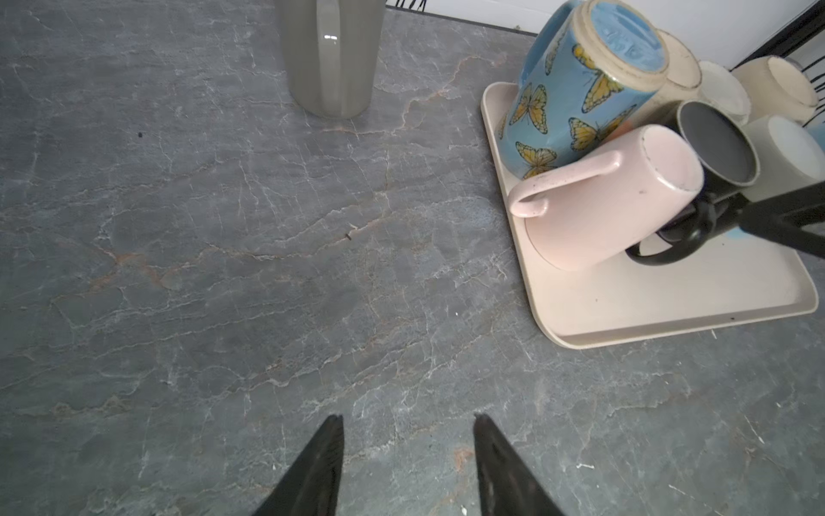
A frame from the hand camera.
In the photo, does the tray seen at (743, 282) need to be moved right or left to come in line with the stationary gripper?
Left.
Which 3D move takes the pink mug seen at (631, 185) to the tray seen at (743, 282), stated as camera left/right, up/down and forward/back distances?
229 millimeters to the right, 68 millimeters down, 133 millimeters forward.
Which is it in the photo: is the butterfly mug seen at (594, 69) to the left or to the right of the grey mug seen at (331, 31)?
Right.
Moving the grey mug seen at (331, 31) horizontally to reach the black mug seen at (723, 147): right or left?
Right.
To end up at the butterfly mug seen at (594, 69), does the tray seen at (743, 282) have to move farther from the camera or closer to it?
Closer.
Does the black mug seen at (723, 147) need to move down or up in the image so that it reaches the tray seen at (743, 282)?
Down.
